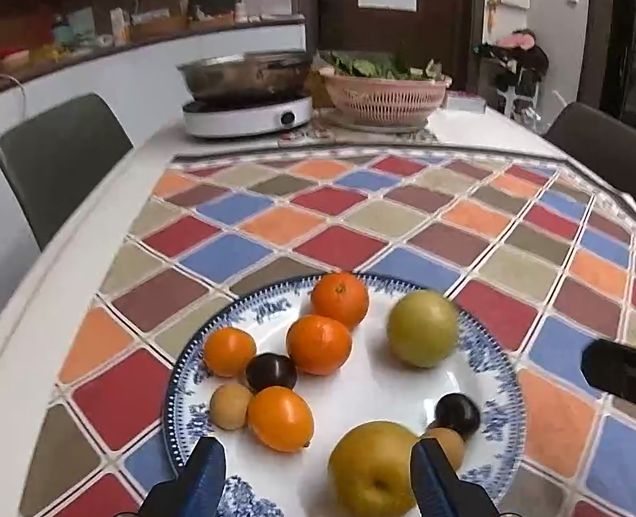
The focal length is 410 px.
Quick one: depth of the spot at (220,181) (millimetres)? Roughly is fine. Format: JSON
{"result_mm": 538}
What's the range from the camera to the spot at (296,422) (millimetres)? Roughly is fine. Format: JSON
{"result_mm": 194}
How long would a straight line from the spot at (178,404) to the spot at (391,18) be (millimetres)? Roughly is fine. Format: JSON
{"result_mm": 2375}
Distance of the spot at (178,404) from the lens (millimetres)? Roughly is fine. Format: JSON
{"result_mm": 217}
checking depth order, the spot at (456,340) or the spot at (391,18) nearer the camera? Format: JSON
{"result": "spot at (456,340)"}
